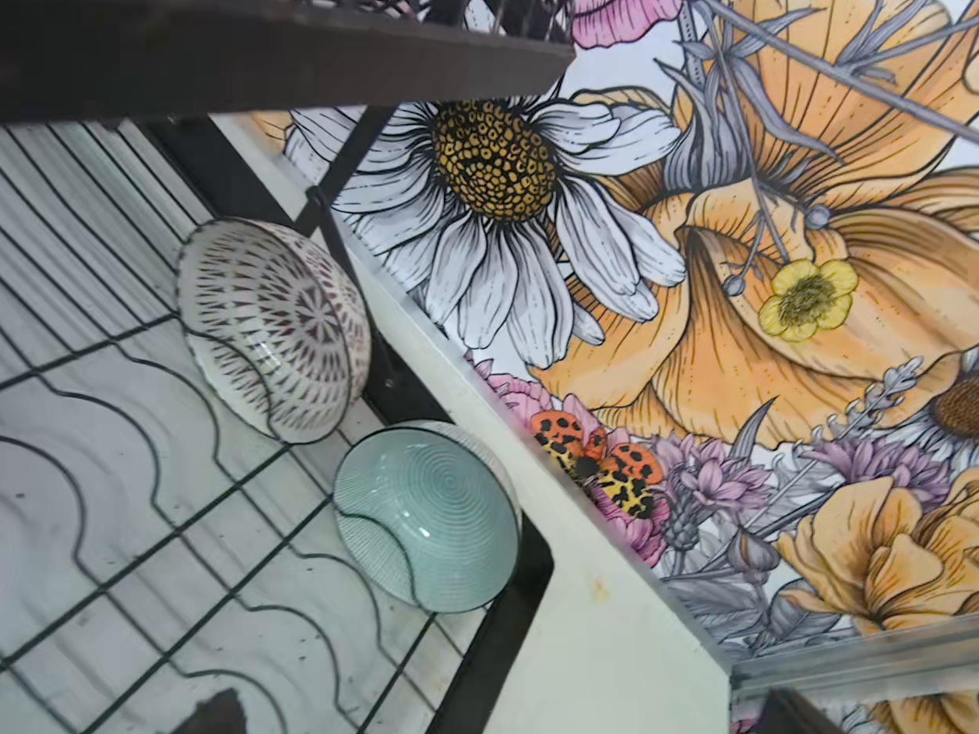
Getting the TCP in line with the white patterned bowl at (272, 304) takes 134 millimetres left and 6 millimetres up.
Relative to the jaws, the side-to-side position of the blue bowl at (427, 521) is 43 millimetres left.
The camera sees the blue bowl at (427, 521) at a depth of 319 millimetres.
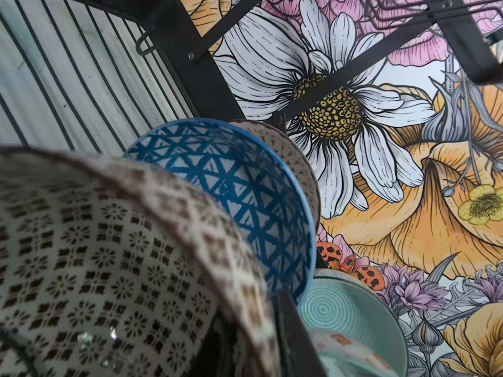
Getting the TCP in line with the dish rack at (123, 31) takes 122 millimetres left and 79 millimetres up.
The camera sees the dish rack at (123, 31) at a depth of 245 millimetres.
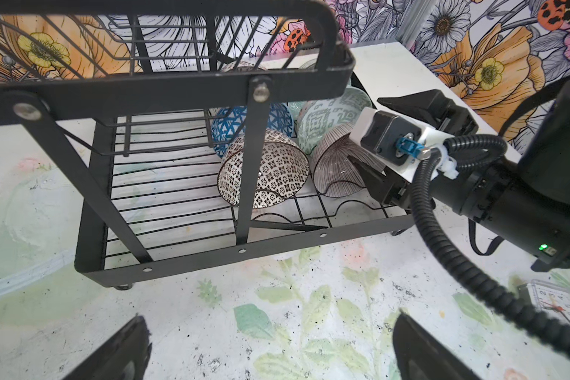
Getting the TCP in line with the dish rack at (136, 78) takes 56 millimetres left and 80 millimetres up.
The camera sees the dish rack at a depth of 106 millimetres.
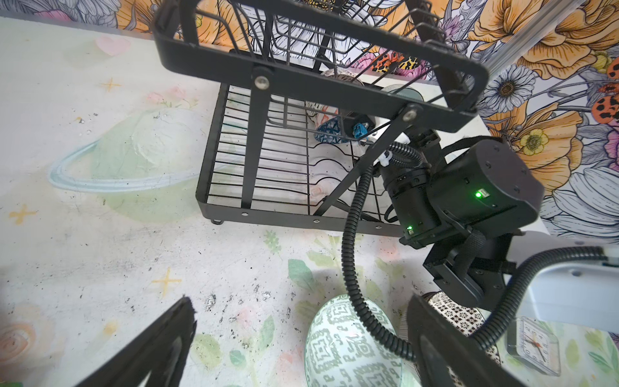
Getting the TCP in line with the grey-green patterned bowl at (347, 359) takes 61 millimetres right and 230 millimetres down.
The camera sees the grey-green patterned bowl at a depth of 285 millimetres.
